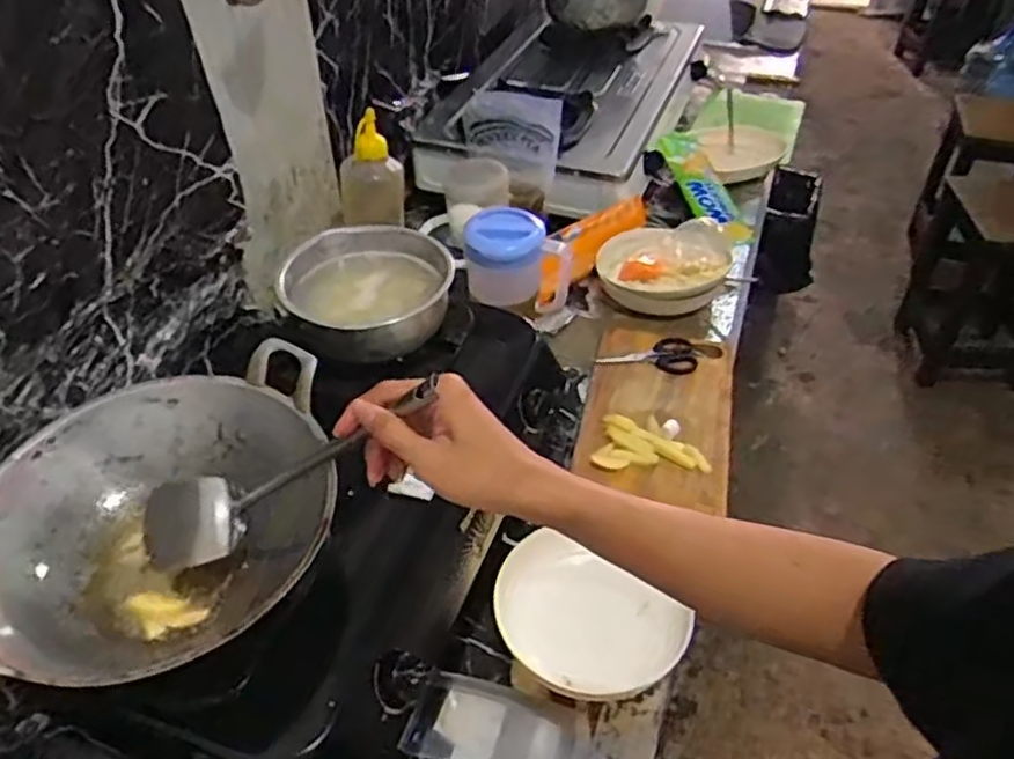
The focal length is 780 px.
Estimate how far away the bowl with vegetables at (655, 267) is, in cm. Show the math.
Edge pixels: (596, 266), (731, 266)
Real size ≈ 19.3 cm
Size in pixels = 731 − 596 = 135 px
Distance = focal length × real size / size in pixels = 780 × 19.3 / 135 = 111.5 cm
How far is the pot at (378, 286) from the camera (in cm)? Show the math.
Edge pixels: (274, 286), (451, 286)
Real size ≈ 20.1 cm
Size in pixels = 451 − 274 = 177 px
Distance = focal length × real size / size in pixels = 780 × 20.1 / 177 = 88.6 cm
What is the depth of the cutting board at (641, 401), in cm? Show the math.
Edge pixels: (659, 329), (625, 491)
Real size ≈ 20.4 cm
Size in pixels = √((659 − 625)² + (491 − 329)²) = 166 px
Distance = focal length × real size / size in pixels = 780 × 20.4 / 166 = 95.9 cm
